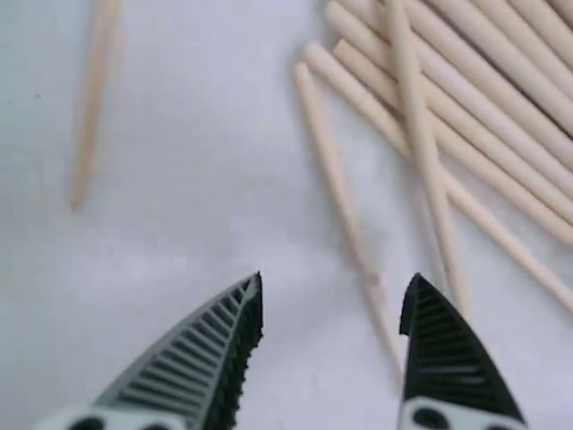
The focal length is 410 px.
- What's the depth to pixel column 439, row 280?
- That's 15.7 centimeters.
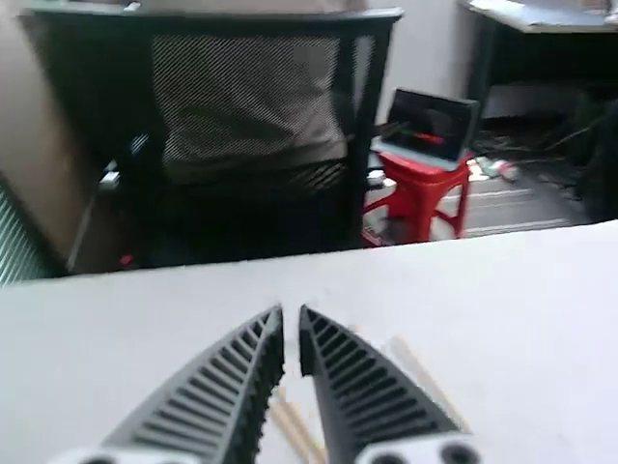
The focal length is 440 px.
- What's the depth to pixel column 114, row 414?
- That's 34.0 centimeters.
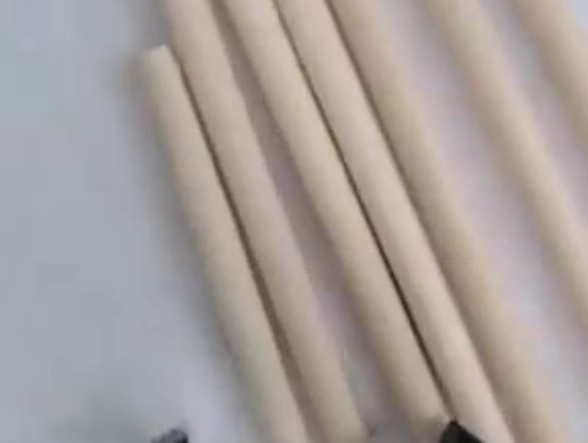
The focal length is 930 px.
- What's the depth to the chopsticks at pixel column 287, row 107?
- That's 13.7 centimeters.
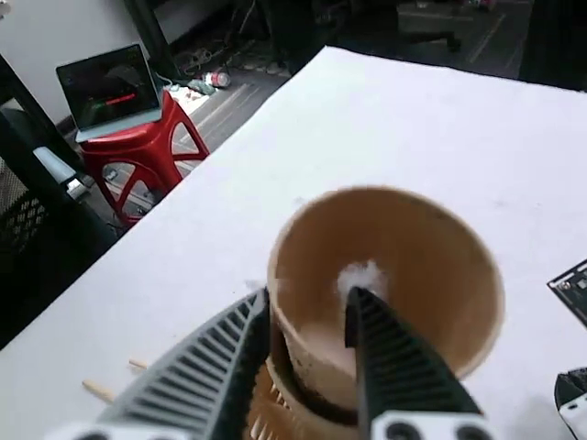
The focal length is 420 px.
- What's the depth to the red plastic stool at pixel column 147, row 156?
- That's 102.7 centimeters.
